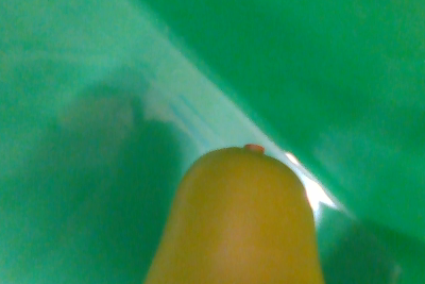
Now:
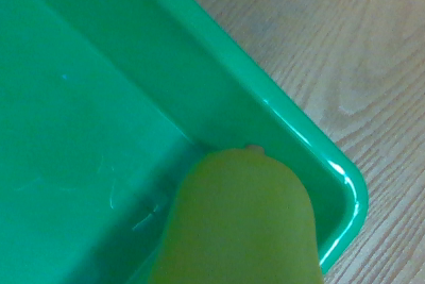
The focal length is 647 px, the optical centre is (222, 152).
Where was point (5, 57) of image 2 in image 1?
[4, 62]
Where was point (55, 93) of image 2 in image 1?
[104, 133]
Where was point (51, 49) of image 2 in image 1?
[97, 45]
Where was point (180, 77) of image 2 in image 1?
out of view
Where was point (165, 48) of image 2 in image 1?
out of view
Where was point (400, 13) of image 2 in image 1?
out of view
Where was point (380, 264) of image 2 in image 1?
out of view
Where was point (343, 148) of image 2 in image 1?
out of view
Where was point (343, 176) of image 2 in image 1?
out of view
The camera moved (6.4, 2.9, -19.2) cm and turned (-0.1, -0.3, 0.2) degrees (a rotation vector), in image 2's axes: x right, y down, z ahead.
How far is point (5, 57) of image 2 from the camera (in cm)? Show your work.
Match in image 1: (4, 62)
Lens distortion: small
With the camera's turn undone = (4, 62) rotated by (0.1, 0.3, -0.2) degrees = (7, 62)
Parallax in y = 62 − 57 = 5 px, too small to triangulate
Depth by eye ≈ 36.7 cm
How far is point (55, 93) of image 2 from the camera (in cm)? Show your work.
Match in image 1: (104, 133)
Lens distortion: small
With the camera's turn undone = (104, 133) rotated by (0.1, 0.3, -0.2) degrees = (107, 132)
Parallax in x = 107 − 55 = 52 px
Pixels from centre = 107 − 222 = -115 px
Depth = (focal length × move right − pixels from centre × move ahead) ÷ parallax = (647 × 6.4 − (-115) × (-19.2)) ÷ 52 = (4140.8 − 2208) ÷ 52 = 1932.8 ÷ 52 = 37.2 cm
